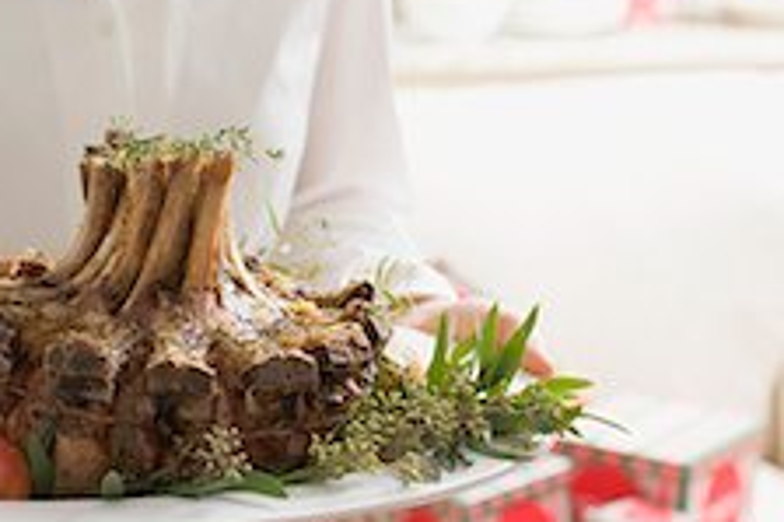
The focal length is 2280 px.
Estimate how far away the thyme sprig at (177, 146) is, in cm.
118.5
